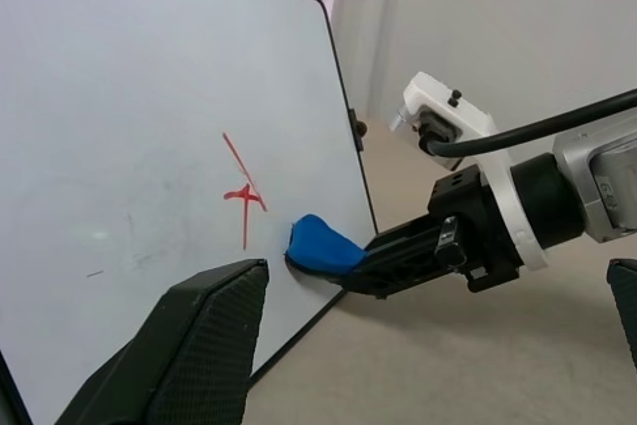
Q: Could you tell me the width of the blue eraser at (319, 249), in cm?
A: 3.9cm
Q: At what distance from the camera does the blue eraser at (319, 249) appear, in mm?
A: 290mm
